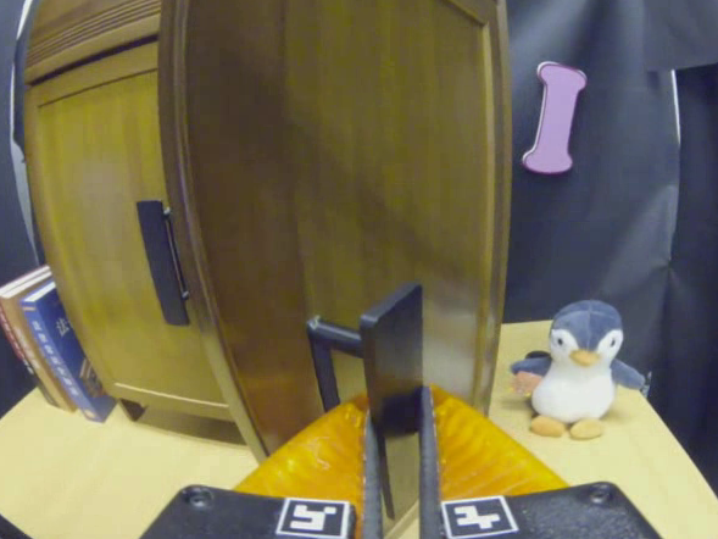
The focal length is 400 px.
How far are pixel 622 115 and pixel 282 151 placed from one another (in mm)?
995

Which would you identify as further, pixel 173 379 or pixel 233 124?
pixel 173 379

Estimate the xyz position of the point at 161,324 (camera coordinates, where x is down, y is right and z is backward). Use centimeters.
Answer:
(7.8, -23.7, -42.0)

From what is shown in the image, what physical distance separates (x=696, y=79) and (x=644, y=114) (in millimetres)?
205

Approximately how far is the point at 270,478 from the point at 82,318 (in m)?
0.502

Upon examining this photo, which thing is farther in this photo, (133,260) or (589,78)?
(589,78)

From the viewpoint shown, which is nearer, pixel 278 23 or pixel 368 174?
pixel 278 23

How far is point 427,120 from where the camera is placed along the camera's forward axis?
0.217 m

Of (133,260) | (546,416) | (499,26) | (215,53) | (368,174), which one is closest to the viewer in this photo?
(215,53)

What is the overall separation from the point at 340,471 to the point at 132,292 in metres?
0.411

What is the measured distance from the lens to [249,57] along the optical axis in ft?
0.371

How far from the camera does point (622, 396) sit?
509 millimetres

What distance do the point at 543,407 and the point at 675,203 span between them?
785 mm

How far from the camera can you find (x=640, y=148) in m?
0.763

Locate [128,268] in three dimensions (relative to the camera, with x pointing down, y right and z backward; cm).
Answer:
(0.4, -26.6, -39.2)

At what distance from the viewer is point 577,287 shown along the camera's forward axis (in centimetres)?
92.2

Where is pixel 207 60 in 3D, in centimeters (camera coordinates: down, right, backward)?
(-7.4, -5.1, -10.1)

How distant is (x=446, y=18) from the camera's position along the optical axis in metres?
0.204

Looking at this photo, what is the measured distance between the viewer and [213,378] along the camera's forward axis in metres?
0.448

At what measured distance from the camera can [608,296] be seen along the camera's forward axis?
90.7cm

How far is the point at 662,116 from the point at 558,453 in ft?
3.125

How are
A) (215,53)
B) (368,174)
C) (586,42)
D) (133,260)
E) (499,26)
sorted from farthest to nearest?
(586,42) → (133,260) → (499,26) → (368,174) → (215,53)

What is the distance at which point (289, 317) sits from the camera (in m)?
0.160
